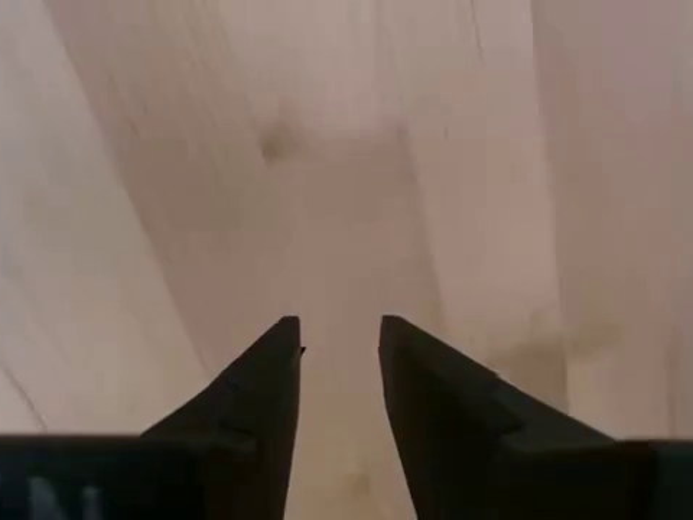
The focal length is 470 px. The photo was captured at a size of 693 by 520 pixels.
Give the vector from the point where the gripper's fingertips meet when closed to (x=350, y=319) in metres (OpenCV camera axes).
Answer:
(0.001, 0.004, 0.069)

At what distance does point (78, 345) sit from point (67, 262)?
0.107ft

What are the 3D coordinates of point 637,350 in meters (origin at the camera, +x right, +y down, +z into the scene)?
(0.122, 0.038, 0.209)

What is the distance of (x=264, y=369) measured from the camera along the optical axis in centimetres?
7.6

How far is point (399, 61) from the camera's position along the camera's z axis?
15.0 cm

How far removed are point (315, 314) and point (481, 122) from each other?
3.48 inches

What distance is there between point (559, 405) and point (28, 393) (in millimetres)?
217

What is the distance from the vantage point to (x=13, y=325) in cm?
15.4

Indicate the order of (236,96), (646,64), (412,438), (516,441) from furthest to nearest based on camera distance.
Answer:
(646,64), (236,96), (412,438), (516,441)

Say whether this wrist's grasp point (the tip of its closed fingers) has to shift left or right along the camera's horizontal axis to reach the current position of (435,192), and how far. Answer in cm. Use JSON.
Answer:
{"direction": "right", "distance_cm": 3.1}

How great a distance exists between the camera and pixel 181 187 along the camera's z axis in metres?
0.150

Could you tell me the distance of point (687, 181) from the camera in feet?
0.608

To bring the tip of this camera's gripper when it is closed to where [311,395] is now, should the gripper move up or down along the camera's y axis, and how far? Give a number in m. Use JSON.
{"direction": "down", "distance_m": 0.035}

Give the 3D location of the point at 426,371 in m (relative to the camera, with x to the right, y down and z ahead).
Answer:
(0.013, 0.019, 0.080)

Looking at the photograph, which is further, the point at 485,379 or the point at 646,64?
the point at 646,64

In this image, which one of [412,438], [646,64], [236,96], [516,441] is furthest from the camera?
[646,64]

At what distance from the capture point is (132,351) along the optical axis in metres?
0.166

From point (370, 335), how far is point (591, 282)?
8.9 centimetres

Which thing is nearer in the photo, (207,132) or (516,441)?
(516,441)

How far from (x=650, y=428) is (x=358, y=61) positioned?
0.683 feet

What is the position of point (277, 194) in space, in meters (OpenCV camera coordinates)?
(-0.023, -0.022, 0.157)

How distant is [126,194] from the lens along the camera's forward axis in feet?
0.483

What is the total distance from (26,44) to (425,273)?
148 millimetres

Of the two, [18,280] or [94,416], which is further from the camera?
[94,416]

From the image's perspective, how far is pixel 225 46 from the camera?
5.46 inches

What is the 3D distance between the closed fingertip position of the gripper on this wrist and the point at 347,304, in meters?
0.067

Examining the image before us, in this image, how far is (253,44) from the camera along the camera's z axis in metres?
0.140
